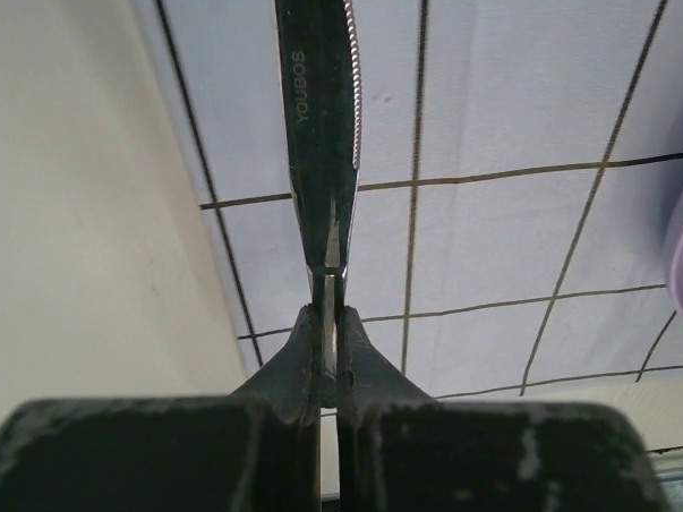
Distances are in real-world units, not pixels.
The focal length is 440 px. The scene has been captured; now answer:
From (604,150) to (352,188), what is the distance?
139 millimetres

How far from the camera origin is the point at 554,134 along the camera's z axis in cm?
17.9

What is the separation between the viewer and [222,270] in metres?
0.205

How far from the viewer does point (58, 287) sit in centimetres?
20.1

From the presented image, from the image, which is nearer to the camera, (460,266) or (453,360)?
(460,266)

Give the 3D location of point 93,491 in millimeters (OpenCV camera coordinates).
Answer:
(-17, 16, 30)

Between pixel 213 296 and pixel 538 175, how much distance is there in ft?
0.524

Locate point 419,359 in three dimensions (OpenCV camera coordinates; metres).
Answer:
(0.047, 0.063, 0.266)

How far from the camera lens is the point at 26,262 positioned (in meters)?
0.190

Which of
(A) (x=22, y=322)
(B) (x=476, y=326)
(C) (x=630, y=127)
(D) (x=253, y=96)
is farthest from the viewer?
(B) (x=476, y=326)

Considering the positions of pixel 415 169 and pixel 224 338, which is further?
pixel 224 338

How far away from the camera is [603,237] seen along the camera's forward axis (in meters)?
0.218

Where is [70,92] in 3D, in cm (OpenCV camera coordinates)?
(-9.2, -5.6, 14.9)

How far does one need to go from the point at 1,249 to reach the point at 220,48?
131mm

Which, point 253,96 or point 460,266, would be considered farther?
point 460,266

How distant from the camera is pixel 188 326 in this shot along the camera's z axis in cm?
22.7

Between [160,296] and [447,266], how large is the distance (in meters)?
0.141

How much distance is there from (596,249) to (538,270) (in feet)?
0.097

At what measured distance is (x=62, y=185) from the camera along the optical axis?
0.556 feet

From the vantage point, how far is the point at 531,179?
0.628ft

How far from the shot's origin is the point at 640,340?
27.9 cm

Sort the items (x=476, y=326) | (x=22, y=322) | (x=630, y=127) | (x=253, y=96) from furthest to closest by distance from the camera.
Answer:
(x=476, y=326), (x=22, y=322), (x=630, y=127), (x=253, y=96)

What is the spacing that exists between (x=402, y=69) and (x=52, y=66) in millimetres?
117
